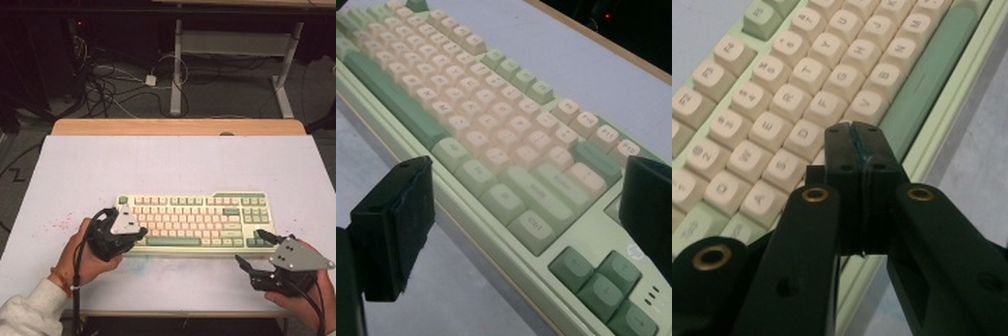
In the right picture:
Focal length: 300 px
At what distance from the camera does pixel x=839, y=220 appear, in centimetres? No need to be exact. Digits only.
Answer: 7
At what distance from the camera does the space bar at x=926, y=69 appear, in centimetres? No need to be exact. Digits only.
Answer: 15
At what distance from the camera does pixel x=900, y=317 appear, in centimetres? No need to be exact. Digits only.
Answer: 14
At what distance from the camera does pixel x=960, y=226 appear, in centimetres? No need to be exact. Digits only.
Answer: 7
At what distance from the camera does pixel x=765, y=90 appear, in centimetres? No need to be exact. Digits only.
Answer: 16
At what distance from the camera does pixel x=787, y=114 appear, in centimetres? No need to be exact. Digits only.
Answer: 15
